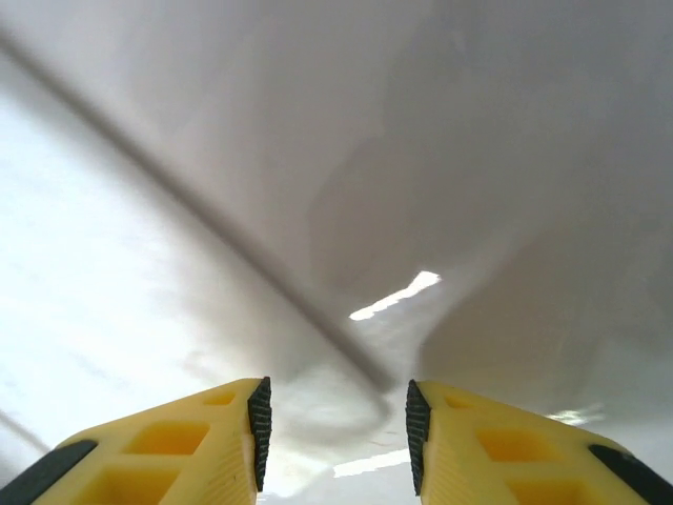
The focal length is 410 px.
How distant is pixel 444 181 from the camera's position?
0.07 m

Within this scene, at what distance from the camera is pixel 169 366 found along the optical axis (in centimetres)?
13.0

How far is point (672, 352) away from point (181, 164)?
10.4 centimetres

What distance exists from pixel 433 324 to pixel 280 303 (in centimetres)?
3.7

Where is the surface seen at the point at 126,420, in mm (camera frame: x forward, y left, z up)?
(71, 36, -29)

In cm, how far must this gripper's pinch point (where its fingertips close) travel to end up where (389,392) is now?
1.6

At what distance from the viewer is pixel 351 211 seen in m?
0.08

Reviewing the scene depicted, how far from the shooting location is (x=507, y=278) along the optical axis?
0.08 metres

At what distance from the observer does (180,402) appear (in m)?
0.08

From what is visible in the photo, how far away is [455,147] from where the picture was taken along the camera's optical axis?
70mm

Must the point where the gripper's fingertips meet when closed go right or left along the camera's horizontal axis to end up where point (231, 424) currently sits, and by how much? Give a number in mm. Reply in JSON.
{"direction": "left", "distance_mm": 19}

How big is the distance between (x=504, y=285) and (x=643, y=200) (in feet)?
0.09

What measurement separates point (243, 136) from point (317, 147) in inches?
0.61

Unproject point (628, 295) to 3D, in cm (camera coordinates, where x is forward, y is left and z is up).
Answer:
(7.2, -5.2, -0.7)

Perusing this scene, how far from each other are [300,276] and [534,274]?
4.9 centimetres

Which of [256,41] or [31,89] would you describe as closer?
[256,41]

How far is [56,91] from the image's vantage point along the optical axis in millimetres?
92

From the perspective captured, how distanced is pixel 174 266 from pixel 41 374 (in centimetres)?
10.6

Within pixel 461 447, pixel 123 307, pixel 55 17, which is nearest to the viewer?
pixel 461 447

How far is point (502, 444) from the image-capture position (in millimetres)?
70

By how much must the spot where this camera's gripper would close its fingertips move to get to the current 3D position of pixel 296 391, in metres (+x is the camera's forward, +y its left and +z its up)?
(0.021, 0.012, -0.005)

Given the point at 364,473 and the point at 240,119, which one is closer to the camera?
the point at 240,119

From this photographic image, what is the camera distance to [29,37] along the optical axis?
3.44 inches

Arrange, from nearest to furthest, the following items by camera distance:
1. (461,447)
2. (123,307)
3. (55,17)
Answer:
(461,447) → (55,17) → (123,307)

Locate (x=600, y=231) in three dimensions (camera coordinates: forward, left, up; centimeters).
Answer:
(6.8, -4.5, 0.3)

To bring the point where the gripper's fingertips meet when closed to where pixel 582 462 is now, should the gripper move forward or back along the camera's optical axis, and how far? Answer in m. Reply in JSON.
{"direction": "back", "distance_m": 0.036}
